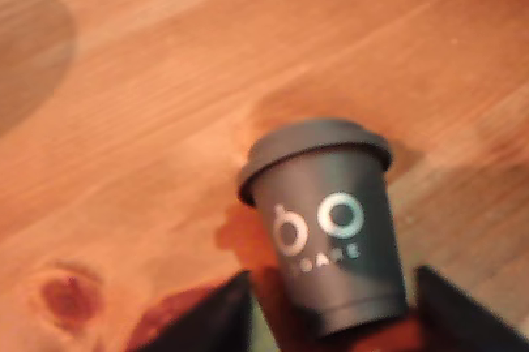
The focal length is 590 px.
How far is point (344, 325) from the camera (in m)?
0.11
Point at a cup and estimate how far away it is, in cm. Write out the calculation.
Position in the image: (311, 176)
Edge pixels: (301, 121), (354, 324)
Size in the image = sqrt((354 - 301)^2 + (324 - 121)^2) = 210 px
Actual size: about 4.2 cm
Depth = focal length * actual size / size in the image = 590 * 4.2 / 210 = 11.8 cm
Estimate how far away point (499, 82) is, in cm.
18.4
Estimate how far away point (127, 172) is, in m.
0.15
